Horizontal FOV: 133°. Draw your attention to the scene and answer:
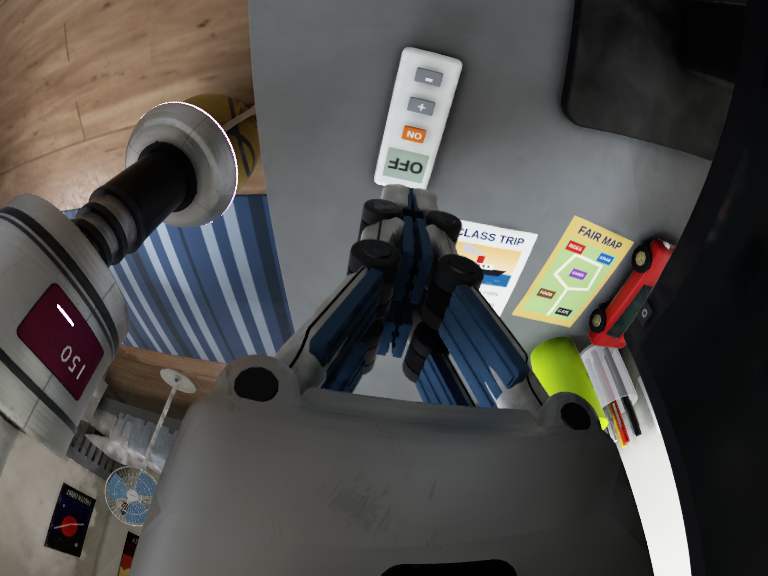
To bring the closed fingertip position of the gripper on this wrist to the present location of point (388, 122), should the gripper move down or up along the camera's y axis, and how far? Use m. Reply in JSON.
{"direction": "up", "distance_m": 0.112}

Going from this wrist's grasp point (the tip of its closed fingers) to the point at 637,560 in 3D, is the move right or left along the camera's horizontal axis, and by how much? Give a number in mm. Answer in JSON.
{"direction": "right", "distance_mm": 34}

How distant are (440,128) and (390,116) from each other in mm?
40

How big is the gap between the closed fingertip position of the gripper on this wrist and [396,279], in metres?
0.05

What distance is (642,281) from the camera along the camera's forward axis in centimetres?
30.1

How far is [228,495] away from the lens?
34 millimetres

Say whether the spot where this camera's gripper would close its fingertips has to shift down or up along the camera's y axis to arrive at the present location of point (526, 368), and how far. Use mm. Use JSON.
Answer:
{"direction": "down", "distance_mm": 36}

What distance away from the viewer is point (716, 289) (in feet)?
0.38

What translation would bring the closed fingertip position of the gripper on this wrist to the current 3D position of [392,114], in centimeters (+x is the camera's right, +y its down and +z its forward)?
(-0.1, -11.6, 8.3)

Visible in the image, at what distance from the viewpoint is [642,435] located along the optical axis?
34.4 centimetres

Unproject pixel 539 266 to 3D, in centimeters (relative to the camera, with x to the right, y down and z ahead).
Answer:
(17.4, -2.4, 34.1)

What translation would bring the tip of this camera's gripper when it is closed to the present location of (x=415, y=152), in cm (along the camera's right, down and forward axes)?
(1.8, -9.2, 10.3)

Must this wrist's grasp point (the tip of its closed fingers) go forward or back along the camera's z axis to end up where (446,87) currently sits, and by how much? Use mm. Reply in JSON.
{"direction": "forward", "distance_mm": 65}

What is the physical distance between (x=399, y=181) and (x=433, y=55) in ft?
0.36

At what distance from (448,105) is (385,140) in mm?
58

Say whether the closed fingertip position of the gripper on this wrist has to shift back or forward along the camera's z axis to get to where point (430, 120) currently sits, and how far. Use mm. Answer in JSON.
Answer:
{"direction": "forward", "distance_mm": 84}

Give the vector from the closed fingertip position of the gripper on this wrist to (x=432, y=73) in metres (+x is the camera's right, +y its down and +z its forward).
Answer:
(0.028, -0.139, 0.056)

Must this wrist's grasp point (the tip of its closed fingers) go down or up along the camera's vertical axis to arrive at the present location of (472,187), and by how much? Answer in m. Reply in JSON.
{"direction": "up", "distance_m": 0.074}

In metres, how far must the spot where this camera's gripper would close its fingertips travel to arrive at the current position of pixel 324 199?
0.18

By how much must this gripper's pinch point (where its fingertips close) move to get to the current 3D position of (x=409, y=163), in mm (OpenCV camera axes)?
(13, -84, 109)
